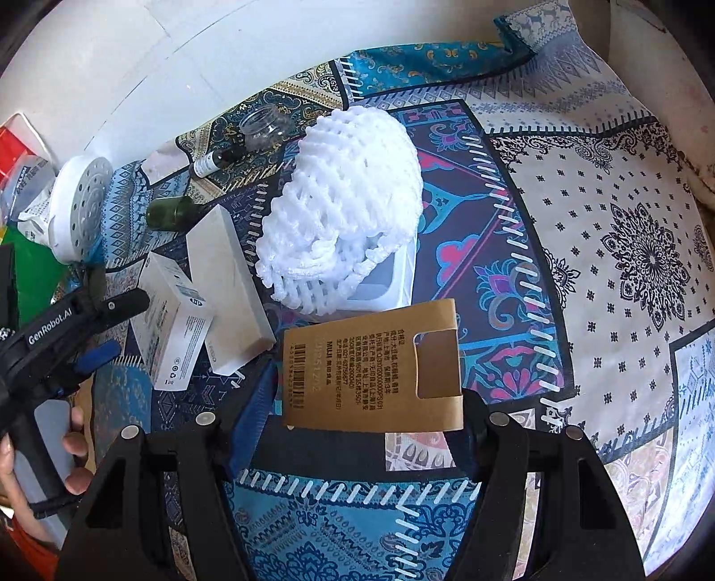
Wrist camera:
What distance is point (366,182) from the camera at (cm)?
Answer:
9.6 cm
Check whether the distance from the camera to point (428,460) exceeds 30 cm. Return a boolean.
Answer:
False
From where this photo was taken, how far away is the brown card at pixel (371,367) (cm)?
Answer:
8.7 cm
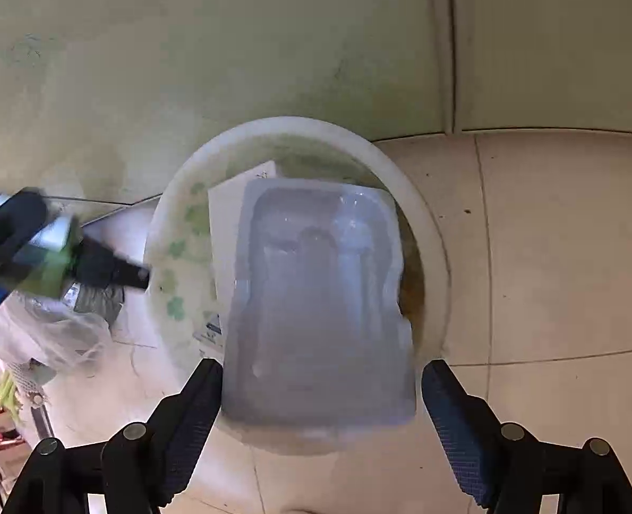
What distance is the tray at pixel (319,314) from the camera at (cm)?
Answer:
11.6 cm
Check whether the distance from the camera to point (255,230) exceeds 5.9 cm. Return a boolean.
Answer:
True
From where this photo was taken, how far away is point (542,242) (cm)?
Answer:
21.6 cm
